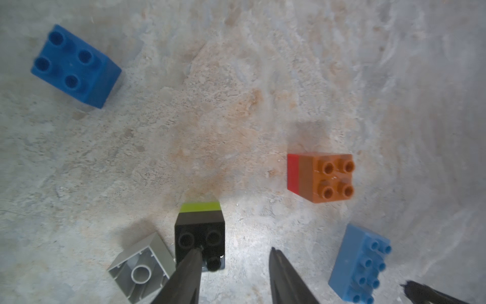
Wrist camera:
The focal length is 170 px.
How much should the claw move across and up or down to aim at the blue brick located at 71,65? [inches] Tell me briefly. I'd say 3.8 inches to the left and 3.5 inches up.
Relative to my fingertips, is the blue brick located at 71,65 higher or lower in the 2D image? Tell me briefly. In the 2D image, the blue brick located at 71,65 appears higher than the fingertips.
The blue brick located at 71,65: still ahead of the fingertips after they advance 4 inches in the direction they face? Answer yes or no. No
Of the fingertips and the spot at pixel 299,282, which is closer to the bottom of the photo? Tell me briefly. The spot at pixel 299,282 is closer to the bottom edge than the fingertips.
